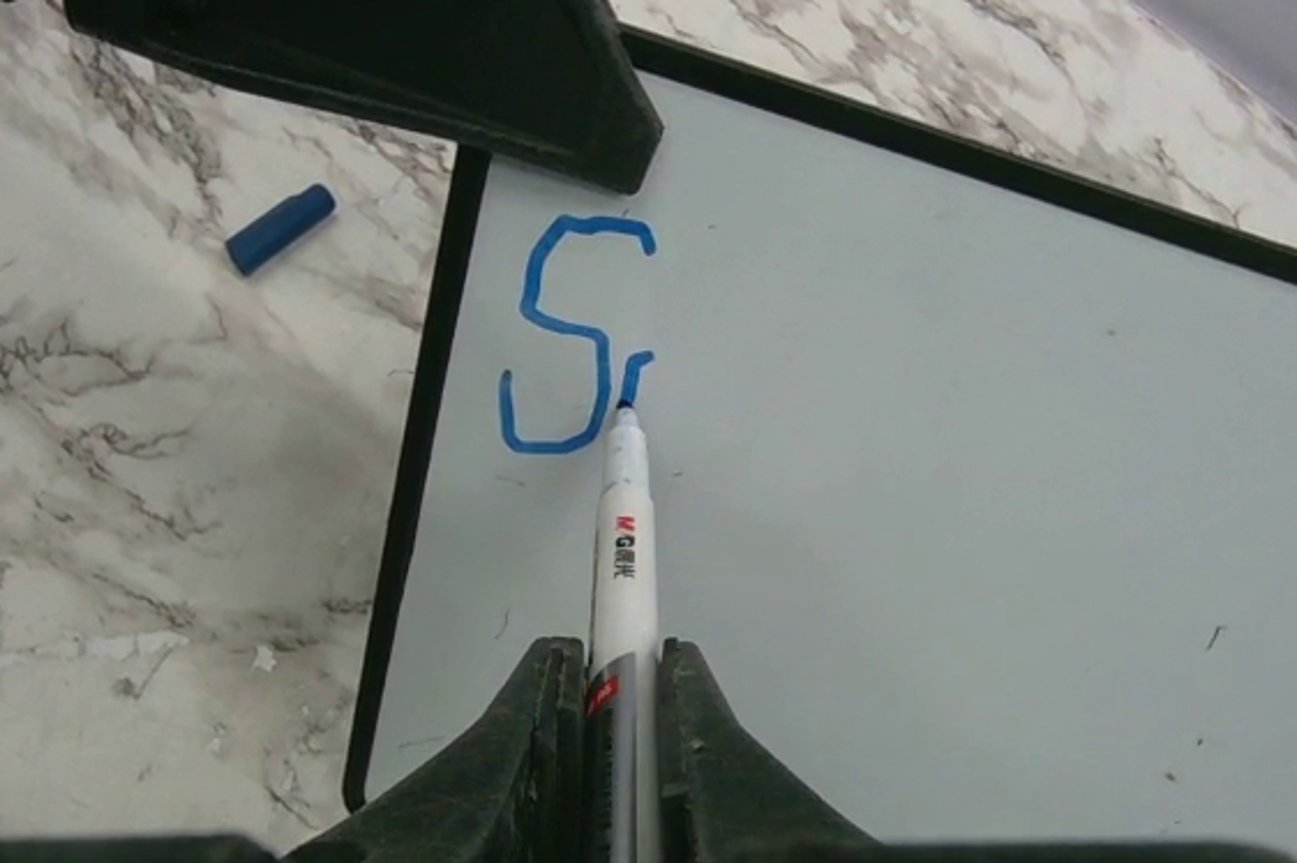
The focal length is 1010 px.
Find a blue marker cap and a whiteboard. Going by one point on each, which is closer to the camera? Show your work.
Blue marker cap: pixel (305, 211), depth: about 33.9 cm
Whiteboard: pixel (1148, 541), depth: about 21.8 cm
Compare the depths: 21.8 < 33.9
Answer: whiteboard
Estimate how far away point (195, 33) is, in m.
0.144
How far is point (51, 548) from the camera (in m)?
0.289
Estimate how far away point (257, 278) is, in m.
0.334
